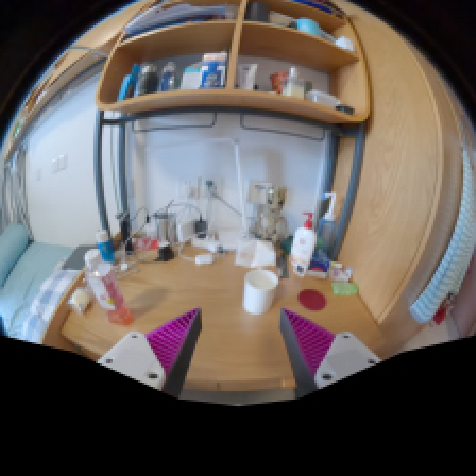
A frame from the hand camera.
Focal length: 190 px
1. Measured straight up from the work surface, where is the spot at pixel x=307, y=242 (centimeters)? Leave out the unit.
10.3
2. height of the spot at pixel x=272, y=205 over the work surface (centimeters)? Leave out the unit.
18.4
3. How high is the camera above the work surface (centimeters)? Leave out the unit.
36.3
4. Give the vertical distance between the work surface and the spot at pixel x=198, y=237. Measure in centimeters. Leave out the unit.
3.2
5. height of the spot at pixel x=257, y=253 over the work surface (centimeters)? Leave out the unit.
4.2
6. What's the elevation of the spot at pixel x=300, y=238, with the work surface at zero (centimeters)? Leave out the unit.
10.6
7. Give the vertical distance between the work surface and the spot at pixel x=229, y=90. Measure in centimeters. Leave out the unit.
50.8
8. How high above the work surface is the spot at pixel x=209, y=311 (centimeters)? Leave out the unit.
0.0
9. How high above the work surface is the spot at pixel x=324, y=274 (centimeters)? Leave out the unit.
2.3
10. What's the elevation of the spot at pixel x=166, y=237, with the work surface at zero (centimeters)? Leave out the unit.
4.9
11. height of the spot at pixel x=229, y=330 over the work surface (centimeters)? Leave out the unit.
0.0
